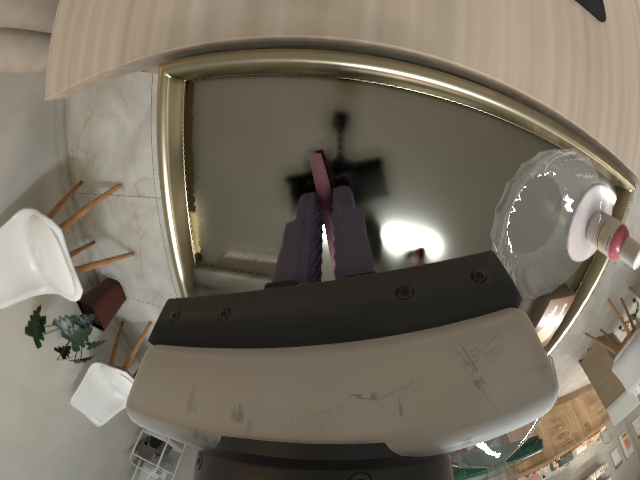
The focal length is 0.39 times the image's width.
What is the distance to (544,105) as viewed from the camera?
95 mm

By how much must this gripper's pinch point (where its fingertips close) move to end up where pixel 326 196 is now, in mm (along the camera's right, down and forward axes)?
(-1, -3, -9)

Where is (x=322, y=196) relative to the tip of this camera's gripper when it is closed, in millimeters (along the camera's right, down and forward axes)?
(-3, -3, -9)

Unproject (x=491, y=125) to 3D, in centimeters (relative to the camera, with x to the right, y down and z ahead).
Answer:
(11.7, -7.8, 12.9)

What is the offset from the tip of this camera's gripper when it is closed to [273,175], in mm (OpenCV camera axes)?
(-36, -20, 8)

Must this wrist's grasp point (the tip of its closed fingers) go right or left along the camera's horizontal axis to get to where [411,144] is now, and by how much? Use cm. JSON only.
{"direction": "right", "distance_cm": 5.3}

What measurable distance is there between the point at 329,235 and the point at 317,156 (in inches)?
1.89

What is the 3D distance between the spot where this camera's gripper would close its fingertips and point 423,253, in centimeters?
8.4

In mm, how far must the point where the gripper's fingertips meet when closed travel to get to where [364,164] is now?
35

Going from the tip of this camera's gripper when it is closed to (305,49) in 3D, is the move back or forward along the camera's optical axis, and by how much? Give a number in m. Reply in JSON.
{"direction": "back", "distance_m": 0.043}

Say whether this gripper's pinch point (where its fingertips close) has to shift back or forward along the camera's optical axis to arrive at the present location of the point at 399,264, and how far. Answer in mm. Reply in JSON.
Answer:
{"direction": "forward", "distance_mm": 31}

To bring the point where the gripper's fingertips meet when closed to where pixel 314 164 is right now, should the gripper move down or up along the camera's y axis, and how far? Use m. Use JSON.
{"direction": "up", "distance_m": 0.020}

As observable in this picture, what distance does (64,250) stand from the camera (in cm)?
62.3

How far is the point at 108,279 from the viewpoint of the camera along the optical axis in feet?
4.037

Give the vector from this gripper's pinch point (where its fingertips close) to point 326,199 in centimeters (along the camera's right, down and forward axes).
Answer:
(-0.1, -0.1, -0.9)

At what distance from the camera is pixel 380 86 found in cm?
12.8

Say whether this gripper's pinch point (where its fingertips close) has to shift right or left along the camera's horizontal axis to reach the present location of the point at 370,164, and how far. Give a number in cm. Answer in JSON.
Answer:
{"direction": "right", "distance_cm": 2.7}

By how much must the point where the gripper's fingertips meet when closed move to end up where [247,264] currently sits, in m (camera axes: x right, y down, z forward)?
(-0.063, 0.042, 0.041)
